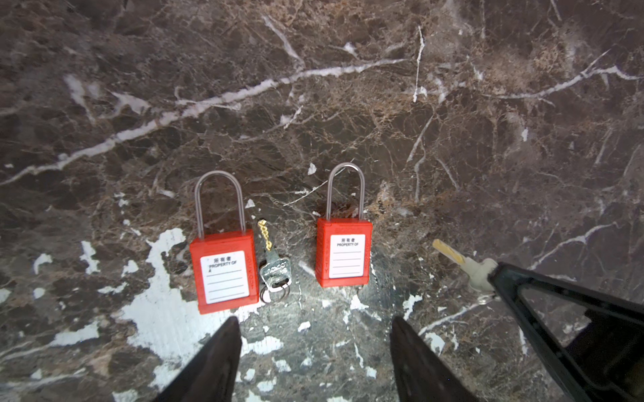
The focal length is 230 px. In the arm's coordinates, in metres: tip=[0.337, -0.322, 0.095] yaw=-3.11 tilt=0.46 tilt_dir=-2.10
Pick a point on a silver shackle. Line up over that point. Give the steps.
Silver shackle: at (215, 172)
Going straight down, the gripper lands at: (283, 262)
Offset right in the picture: about -0.045 m
Offset up in the picture: about 0.064 m
Picture right, in the arm's axes = (cos(yaw), sin(yaw)) = (cos(-3.11), sin(-3.11)) = (-1.000, -0.032)
Picture up, in the arm's axes = (-sin(yaw), cos(yaw)) = (0.032, -1.000)
Move = offset right * picture right + offset up * picture up = -0.045 * (-1.000, -0.032) + 0.064 * (0.032, -1.000) = (0.047, -0.063) m
New position = tip + move = (0.337, -0.322) + (0.047, -0.063) = (0.384, -0.385) m
Distance to move = sqrt(0.047^2 + (-0.063)^2) = 0.079 m
Already lined up (within 0.02 m)? 0.079 >= 0.02, so no
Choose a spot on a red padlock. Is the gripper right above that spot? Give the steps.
Red padlock: at (224, 265)
Going straight down, the gripper lands at: (283, 262)
Offset right in the picture: about -0.041 m
Offset up in the picture: about 0.008 m
Picture right, in the arm's axes = (cos(yaw), sin(yaw)) = (cos(-3.11), sin(-3.11)) = (-1.000, -0.032)
Picture up, in the arm's axes = (-sin(yaw), cos(yaw)) = (0.032, -1.000)
Move = offset right * picture right + offset up * picture up = -0.041 * (-1.000, -0.032) + 0.008 * (0.032, -1.000) = (0.041, -0.007) m
New position = tip + move = (0.337, -0.322) + (0.041, -0.007) = (0.378, -0.329) m
Distance to move = sqrt(0.041^2 + (-0.007)^2) = 0.042 m
Lined up (within 0.02 m)? 0.042 >= 0.02, so no
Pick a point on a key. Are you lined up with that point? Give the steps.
Key: at (276, 270)
Going straight down, the gripper lands at: (283, 262)
Offset right in the picture: about -0.006 m
Offset up in the picture: about -0.005 m
Picture right, in the arm's axes = (cos(yaw), sin(yaw)) = (cos(-3.11), sin(-3.11)) = (-1.000, -0.032)
Picture up, in the arm's axes = (-sin(yaw), cos(yaw)) = (0.032, -1.000)
Move = offset right * picture right + offset up * picture up = -0.006 * (-1.000, -0.032) + (-0.005) * (0.032, -1.000) = (0.006, 0.005) m
New position = tip + move = (0.337, -0.322) + (0.006, 0.005) = (0.343, -0.317) m
Distance to move = sqrt(0.006^2 + 0.005^2) = 0.008 m
Lined up (within 0.02 m)? 0.008 < 0.02, so yes
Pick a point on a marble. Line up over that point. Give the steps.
Marble: at (479, 102)
Going straight down, the gripper lands at: (283, 262)
Offset right in the picture: about 0.179 m
Offset up in the picture: about 0.125 m
Picture right, in the arm's axes = (cos(yaw), sin(yaw)) = (cos(-3.11), sin(-3.11)) = (-1.000, -0.032)
Picture up, in the arm's axes = (-sin(yaw), cos(yaw)) = (0.032, -1.000)
Move = offset right * picture right + offset up * picture up = 0.179 * (-1.000, -0.032) + 0.125 * (0.032, -1.000) = (-0.175, -0.131) m
New position = tip + move = (0.337, -0.322) + (-0.175, -0.131) = (0.162, -0.453) m
Distance to move = sqrt((-0.175)^2 + (-0.131)^2) = 0.219 m
Already lined up (within 0.02 m)? 0.219 >= 0.02, so no
